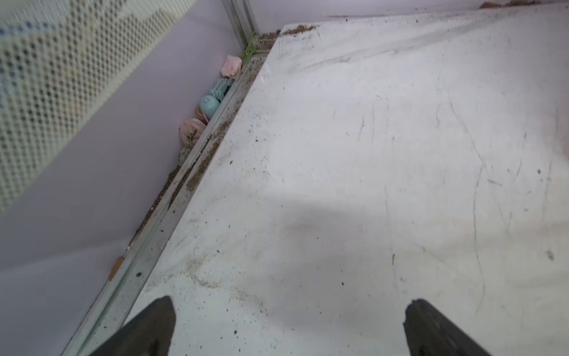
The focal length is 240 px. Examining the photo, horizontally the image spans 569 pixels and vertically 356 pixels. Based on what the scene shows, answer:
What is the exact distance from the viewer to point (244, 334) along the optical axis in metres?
0.183

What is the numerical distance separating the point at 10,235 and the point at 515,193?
408mm

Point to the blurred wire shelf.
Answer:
(10, 94)

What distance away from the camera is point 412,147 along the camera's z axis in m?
0.219

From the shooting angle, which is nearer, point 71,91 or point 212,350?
point 71,91

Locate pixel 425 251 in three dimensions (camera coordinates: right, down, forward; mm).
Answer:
(104, 51, 175)

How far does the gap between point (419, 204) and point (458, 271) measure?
51mm

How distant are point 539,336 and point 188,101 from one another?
0.415m

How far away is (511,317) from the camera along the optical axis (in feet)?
0.470

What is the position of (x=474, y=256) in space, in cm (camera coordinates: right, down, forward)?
(13.3, 5.1, 16.4)

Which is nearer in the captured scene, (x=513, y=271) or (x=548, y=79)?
(x=513, y=271)

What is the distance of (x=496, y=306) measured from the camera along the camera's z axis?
14.8cm

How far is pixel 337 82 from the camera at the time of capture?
0.291 metres

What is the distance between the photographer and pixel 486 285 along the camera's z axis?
0.507 ft

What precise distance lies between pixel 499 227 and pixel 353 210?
0.336ft

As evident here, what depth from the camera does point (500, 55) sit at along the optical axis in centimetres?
24.3

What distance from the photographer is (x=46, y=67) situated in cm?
12.1
